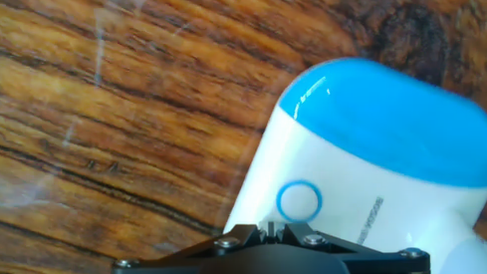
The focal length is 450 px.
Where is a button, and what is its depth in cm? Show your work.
Location: (300, 193)
Opposite edges: (276, 201), (321, 201)
Span in the image = 321 − 276 = 45 px
Real span ≈ 2.5 cm
Depth = focal length × real span / span in the image = 450 × 2.5 / 45 = 25.0 cm
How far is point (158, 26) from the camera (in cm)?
23.9
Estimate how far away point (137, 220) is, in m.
0.27
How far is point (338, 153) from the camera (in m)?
0.25
